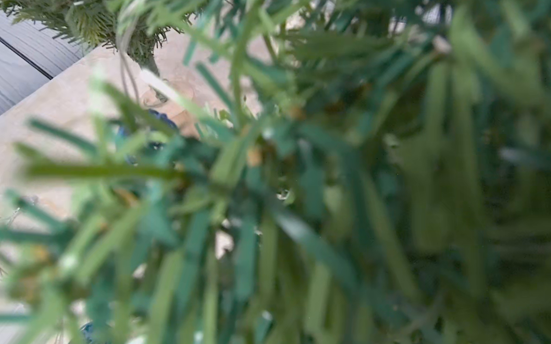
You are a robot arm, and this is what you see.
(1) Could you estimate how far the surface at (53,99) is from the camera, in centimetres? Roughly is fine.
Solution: That's 50cm.
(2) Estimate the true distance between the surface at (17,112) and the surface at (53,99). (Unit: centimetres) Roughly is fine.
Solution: It comes to 6cm.
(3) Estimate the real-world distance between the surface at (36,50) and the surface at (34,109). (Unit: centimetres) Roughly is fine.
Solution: Roughly 12cm in a straight line.
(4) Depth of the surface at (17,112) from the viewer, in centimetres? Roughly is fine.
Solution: That's 49cm.
